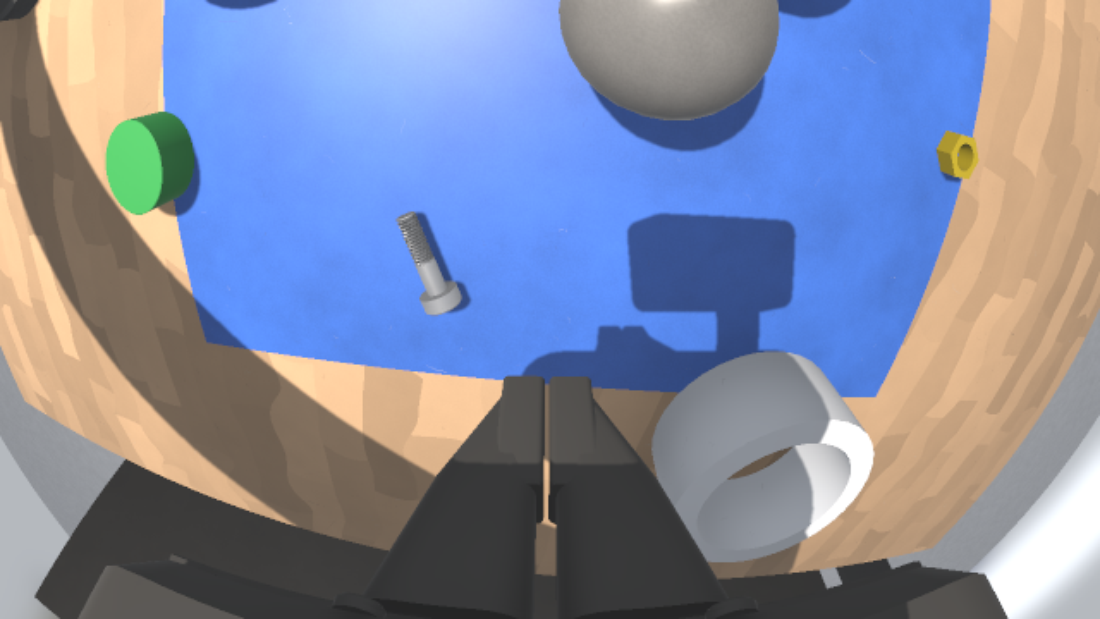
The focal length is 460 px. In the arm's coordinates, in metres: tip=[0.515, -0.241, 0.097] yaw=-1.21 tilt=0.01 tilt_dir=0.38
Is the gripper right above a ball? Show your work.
Ball: at (671, 52)
Spot straight below the gripper: (548, 240)
Offset right in the image ≈ 0.026 m
Offset up in the image ≈ 0.066 m
Image right, in the arm's axes = (cos(yaw), sin(yaw)) = (cos(-1.21), sin(-1.21)) = (0.353, -0.936)
Image up, in the arm's axes = (-sin(yaw), cos(yaw)) = (0.936, 0.353)
Move = offset right · image right + offset up · image up = 0.026 · (0.353, -0.936) + 0.066 · (0.936, 0.353) = (0.071, -0.001) m
Goal = tip + move = (0.515, -0.241) + (0.071, -0.001) = (0.586, -0.242) m
Length of the move = √(0.071² + (-0.001)²) = 0.071 m
Lined up (within 0.02 m)? 0.071 ≥ 0.02, so no
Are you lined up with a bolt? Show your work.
Bolt: at (437, 289)
Spot straight below the gripper: (548, 240)
Offset right in the image ≈ -0.041 m
Offset up in the image ≈ -0.015 m
Image right, in the arm's axes = (cos(yaw), sin(yaw)) = (cos(-1.21), sin(-1.21)) = (0.353, -0.936)
Image up, in the arm's axes = (-sin(yaw), cos(yaw)) = (0.936, 0.353)
Move = offset right · image right + offset up · image up = -0.041 · (0.353, -0.936) + (-0.015) · (0.936, 0.353) = (-0.029, 0.033) m
Goal = tip + move = (0.515, -0.241) + (-0.029, 0.033) = (0.486, -0.208) m
Length of the move = √((-0.029)² + 0.033²) = 0.044 m
Lined up (within 0.02 m)? 0.044 ≥ 0.02, so no
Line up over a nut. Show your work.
Nut: at (965, 155)
Spot straight below the gripper: (548, 240)
Offset right in the image ≈ 0.188 m
Offset up in the image ≈ 0.056 m
Image right, in the arm's axes = (cos(yaw), sin(yaw)) = (cos(-1.21), sin(-1.21)) = (0.353, -0.936)
Image up, in the arm's axes = (-sin(yaw), cos(yaw)) = (0.936, 0.353)
Move = offset right · image right + offset up · image up = 0.188 · (0.353, -0.936) + 0.056 · (0.936, 0.353) = (0.119, -0.156) m
Goal = tip + move = (0.515, -0.241) + (0.119, -0.156) = (0.634, -0.397) m
Length of the move = √(0.119² + (-0.156)²) = 0.196 m
Already lined up (within 0.02 m)? 0.196 ≥ 0.02, so no
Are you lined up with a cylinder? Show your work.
Cylinder: at (148, 162)
Spot straight below the gripper: (548, 240)
Offset right in the image ≈ -0.160 m
Offset up in the image ≈ 0.047 m
Image right, in the arm's axes = (cos(yaw), sin(yaw)) = (cos(-1.21), sin(-1.21)) = (0.353, -0.936)
Image up, in the arm's axes = (-sin(yaw), cos(yaw)) = (0.936, 0.353)
Move = offset right · image right + offset up · image up = -0.160 · (0.353, -0.936) + 0.047 · (0.936, 0.353) = (-0.012, 0.166) m
Goal = tip + move = (0.515, -0.241) + (-0.012, 0.166) = (0.503, -0.075) m
Length of the move = √((-0.012)² + 0.166²) = 0.166 m
Lined up (within 0.02 m)? 0.166 ≥ 0.02, so no
